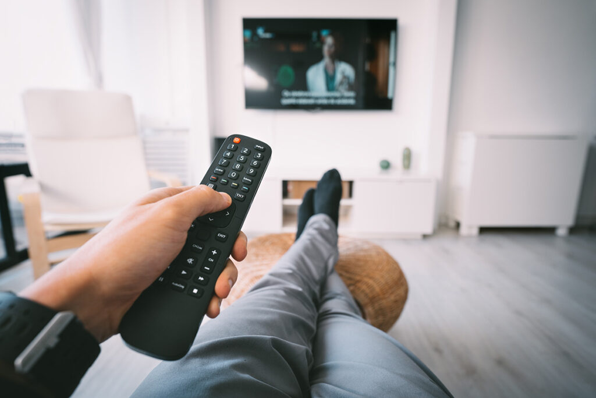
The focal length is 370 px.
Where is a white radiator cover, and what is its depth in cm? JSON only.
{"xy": [516, 179], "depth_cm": 228.2}
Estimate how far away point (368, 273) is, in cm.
118.6
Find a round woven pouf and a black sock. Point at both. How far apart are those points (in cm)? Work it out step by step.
Round woven pouf: pixel (350, 266), depth ≈ 121.5 cm
Black sock: pixel (329, 195), depth ≈ 147.0 cm
Gap across the image ≈ 23.6 cm
Depth gap = 147.0 − 121.5 = 25.5 cm
Total distance = √(gap across the image² + depth gap²) = √(23.6² + 25.5²) = 34.7 cm
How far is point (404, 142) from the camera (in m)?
2.604
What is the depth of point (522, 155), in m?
2.253
